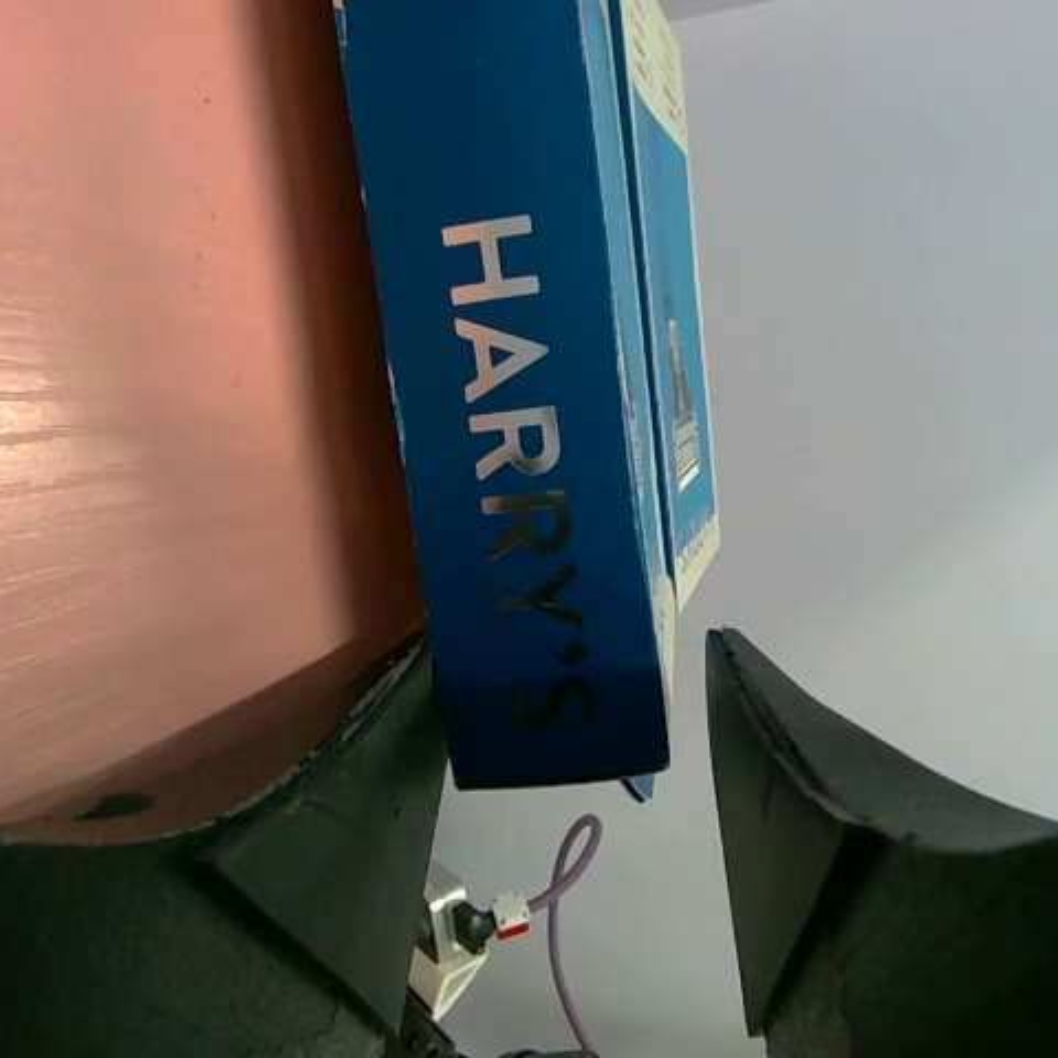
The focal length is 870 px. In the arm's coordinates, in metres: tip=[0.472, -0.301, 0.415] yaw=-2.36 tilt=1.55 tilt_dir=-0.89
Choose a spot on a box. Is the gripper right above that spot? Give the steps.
Box: at (481, 100)
Where the gripper would land: (410, 655)
Error right in the picture ≈ -0.073 m (measured in the arm's xy plane; from this camera angle, the point appears right of the landing spot)
Error up in the picture ≈ 0.041 m
Picture right, in the arm's axes = (cos(yaw), sin(yaw)) = (cos(-2.36), sin(-2.36)) = (-0.710, -0.704)
Picture up, in the arm's axes = (-sin(yaw), cos(yaw)) = (0.704, -0.710)
Move = error right · picture right + error up · picture up = -0.073 · (-0.710, -0.704) + 0.041 · (0.704, -0.710) = (0.081, 0.022) m
Target = tip + move = (0.472, -0.301) + (0.081, 0.022) = (0.553, -0.279) m
Distance to move = √(0.081² + 0.022²) = 0.084 m
Lined up (within 0.02 m)? 0.084 ≥ 0.02, so no
